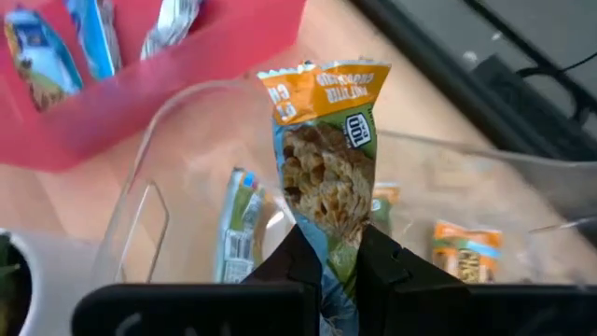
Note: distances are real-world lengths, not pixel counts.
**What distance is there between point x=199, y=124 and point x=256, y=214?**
Approx. 0.099 m.

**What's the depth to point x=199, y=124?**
Approx. 0.244 m.

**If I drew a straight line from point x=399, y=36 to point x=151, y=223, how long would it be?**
Approx. 0.251 m.

